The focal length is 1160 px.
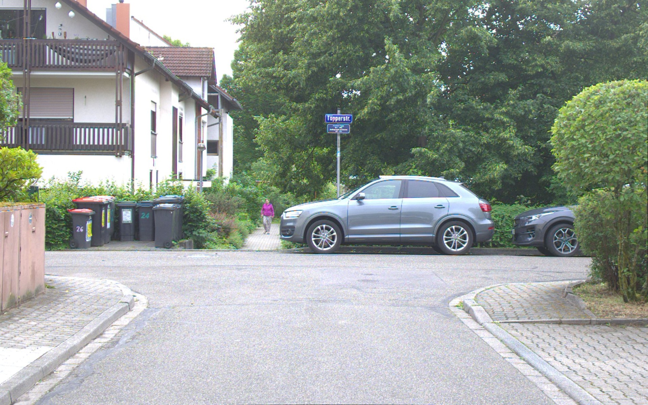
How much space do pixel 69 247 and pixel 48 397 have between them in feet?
56.3

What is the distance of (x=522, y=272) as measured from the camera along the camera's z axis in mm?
19191

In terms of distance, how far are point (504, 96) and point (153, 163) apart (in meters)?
19.3

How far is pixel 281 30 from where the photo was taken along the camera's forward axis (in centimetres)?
2928

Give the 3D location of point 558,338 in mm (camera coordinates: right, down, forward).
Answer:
(2316, 1366, 11339)

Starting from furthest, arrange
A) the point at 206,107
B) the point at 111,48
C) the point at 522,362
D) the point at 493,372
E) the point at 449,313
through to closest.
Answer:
the point at 206,107, the point at 111,48, the point at 449,313, the point at 522,362, the point at 493,372

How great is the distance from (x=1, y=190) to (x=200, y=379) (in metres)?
7.56

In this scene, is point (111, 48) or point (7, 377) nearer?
point (7, 377)

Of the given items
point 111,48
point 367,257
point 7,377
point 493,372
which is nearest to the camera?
point 7,377

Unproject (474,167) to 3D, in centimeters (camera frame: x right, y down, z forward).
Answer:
(344, -69, 2606)

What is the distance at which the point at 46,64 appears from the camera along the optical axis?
3886cm

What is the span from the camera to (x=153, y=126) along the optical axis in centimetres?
4370

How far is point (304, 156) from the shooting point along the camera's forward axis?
32.0 m

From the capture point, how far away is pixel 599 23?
93.4 ft

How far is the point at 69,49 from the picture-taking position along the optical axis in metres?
39.1

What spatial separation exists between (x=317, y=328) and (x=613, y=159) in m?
3.74

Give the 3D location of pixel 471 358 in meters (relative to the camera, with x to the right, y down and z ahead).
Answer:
(1.29, 1.37, 9.97)

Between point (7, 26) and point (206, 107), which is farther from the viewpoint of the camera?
point (206, 107)

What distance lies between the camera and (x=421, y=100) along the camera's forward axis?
27.0 metres

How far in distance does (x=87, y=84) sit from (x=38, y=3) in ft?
10.7

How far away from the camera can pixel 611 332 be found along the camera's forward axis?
12.0 meters

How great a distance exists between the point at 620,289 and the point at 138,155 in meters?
27.6
